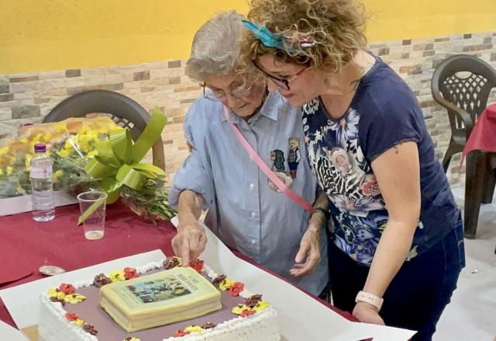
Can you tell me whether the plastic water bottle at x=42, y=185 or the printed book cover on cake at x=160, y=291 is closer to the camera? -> The printed book cover on cake.
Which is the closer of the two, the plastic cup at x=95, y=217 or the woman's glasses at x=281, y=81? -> The woman's glasses.
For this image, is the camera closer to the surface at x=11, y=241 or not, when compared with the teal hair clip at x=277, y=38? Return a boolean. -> False
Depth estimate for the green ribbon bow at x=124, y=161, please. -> 2.62 meters.
